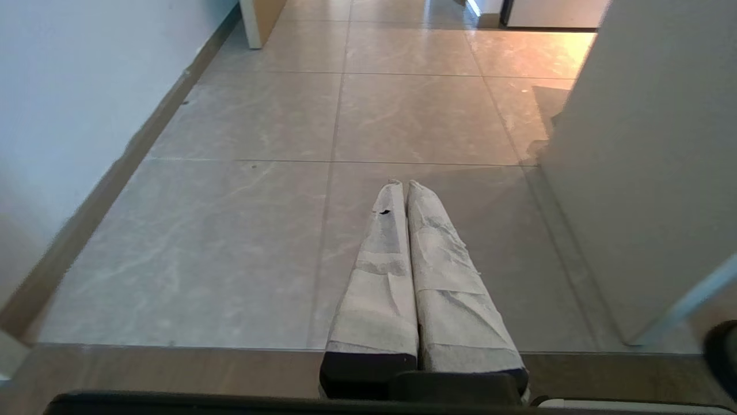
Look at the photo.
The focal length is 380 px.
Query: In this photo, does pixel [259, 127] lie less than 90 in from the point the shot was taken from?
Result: yep
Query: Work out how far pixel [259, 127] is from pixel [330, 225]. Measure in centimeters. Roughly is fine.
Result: 54 cm
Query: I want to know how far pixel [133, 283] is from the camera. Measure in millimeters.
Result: 867 mm
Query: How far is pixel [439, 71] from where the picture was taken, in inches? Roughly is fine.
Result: 65 in
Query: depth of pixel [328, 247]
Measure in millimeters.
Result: 958 mm
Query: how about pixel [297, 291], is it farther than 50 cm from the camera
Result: yep
